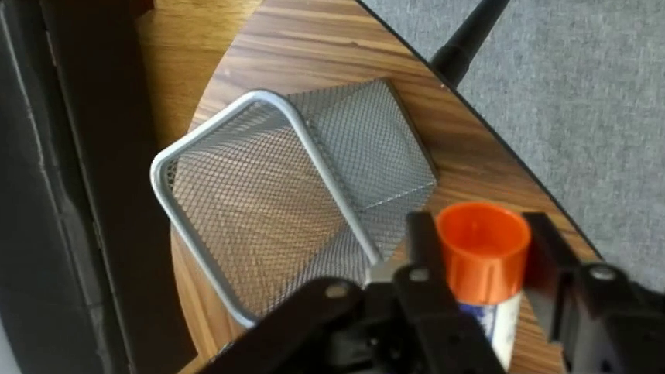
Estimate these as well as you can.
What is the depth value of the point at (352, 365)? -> 11.9 centimetres.
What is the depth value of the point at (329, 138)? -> 23.5 centimetres.
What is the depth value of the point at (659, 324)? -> 9.7 centimetres.
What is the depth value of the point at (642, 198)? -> 72.1 centimetres.
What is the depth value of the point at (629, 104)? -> 68.5 centimetres.
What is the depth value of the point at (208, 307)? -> 48.6 centimetres.
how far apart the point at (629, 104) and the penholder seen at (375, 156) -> 55.6 centimetres.
